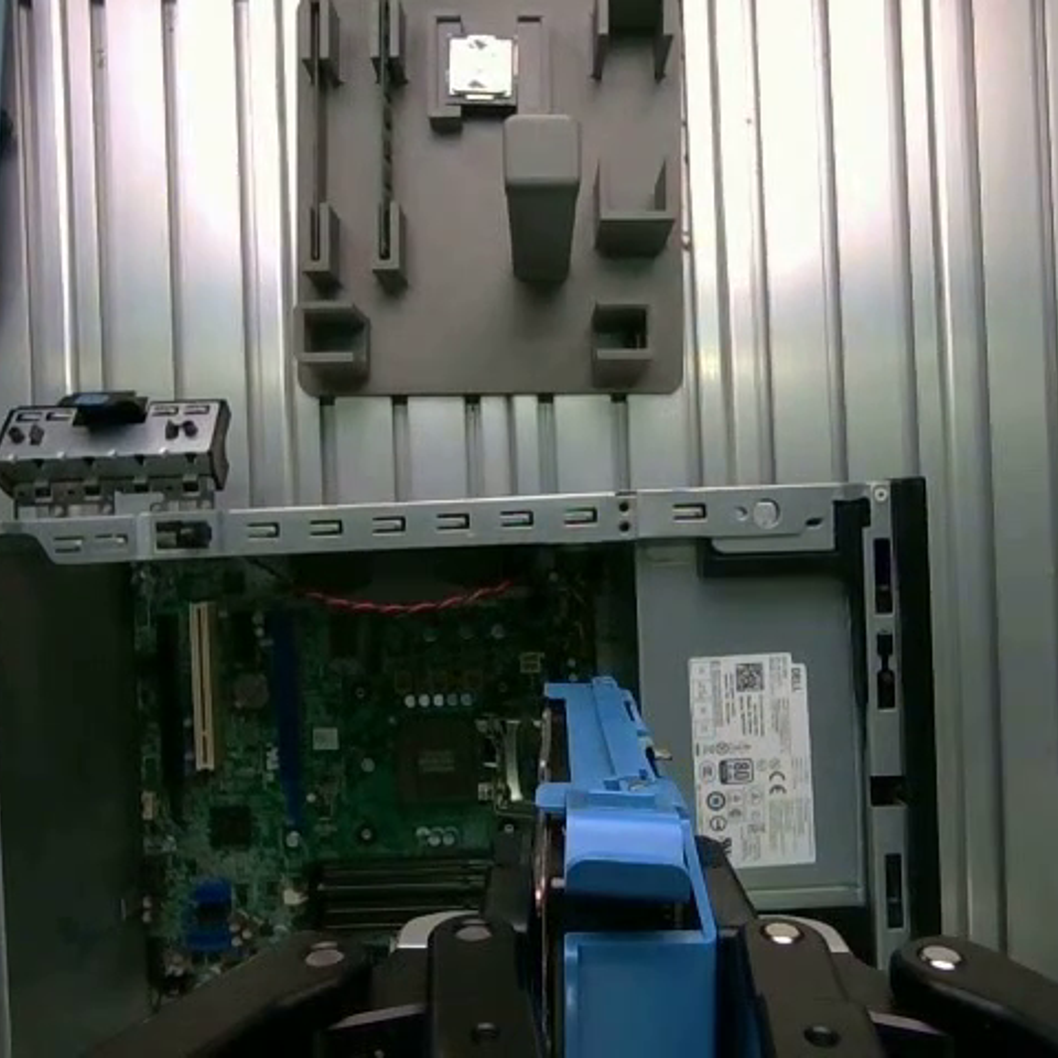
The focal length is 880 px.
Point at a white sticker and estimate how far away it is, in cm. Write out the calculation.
Pixel: (748, 695)
Edge pixels: (746, 654), (758, 866)
Size in the image = √((758 − 746)² + (866 − 654)²) = 212 px
True size ≈ 7.7 cm
Distance from the camera = focal length × true size ÷ size in the image = 880 × 7.7 ÷ 212 = 32.0 cm
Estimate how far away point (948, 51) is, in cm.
47.8
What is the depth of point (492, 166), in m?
0.467
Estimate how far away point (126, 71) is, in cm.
47.7
